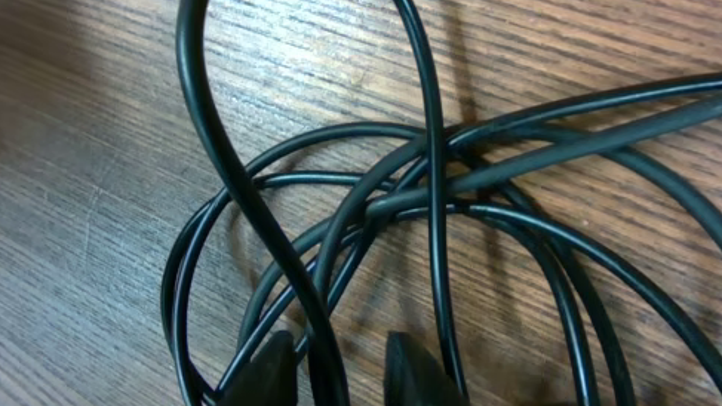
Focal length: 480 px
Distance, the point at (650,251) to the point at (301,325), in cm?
About 8.5 cm, straight-line.

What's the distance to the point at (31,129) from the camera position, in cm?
Somewhere near 15.5 cm.

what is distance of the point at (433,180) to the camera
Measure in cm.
That's 10.3 cm.

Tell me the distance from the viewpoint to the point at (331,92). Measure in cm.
I'd estimate 11.9 cm.

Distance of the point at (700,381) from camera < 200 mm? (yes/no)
Yes

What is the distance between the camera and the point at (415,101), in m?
Roughly 0.112 m.

